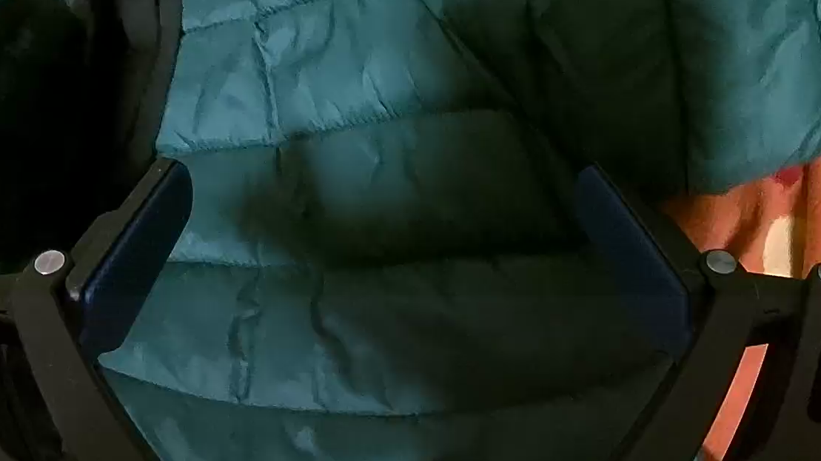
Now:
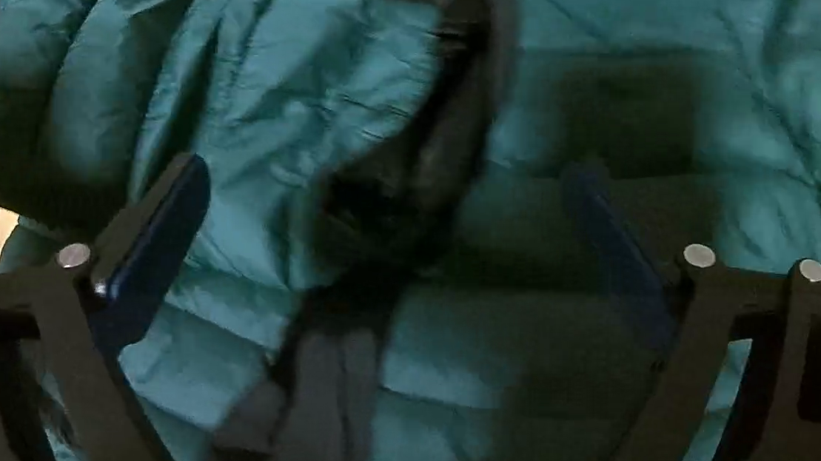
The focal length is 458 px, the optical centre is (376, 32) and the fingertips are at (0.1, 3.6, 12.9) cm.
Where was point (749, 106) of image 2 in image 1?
[424, 31]
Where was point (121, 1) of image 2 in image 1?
out of view
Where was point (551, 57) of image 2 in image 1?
[211, 30]
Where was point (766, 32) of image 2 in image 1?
out of view
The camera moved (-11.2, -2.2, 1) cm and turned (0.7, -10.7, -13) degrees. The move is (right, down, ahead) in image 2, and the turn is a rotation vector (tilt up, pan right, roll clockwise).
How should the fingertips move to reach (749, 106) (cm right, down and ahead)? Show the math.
Match in image 1: (424, 31)
Lens distortion: too large to triangulate
Depth ≈ 14.2 cm
Right of the camera ≈ 15.6 cm
Down from the camera ≈ 3.1 cm
From the fingertips = (right, down, depth) - fingertips = (15.6, 3.1, 14.2) - (0.1, 3.6, 12.9) = (15.5, -0.5, 1.3) cm
Would closing now pinch that exact spot? no
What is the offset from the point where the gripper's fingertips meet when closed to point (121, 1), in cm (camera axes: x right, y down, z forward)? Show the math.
Match in image 1: out of view, so can't triangulate
Depth ≈ 19.5 cm
Right of the camera ≈ -12.3 cm
Down from the camera ≈ -1.5 cm
From the fingertips = (right, down, depth) - fingertips = (-12.3, -1.5, 19.5) - (0.1, 3.6, 12.9) = (-12.4, -5.1, 6.6) cm
Would closing now pinch that exact spot? no
